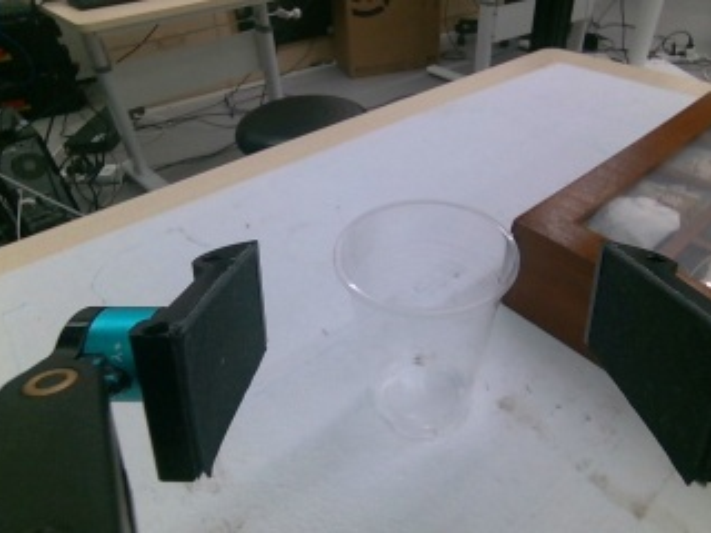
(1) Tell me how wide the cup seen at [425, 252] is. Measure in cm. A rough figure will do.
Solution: 6 cm.
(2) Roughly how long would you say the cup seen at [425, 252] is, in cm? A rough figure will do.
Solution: 10 cm.
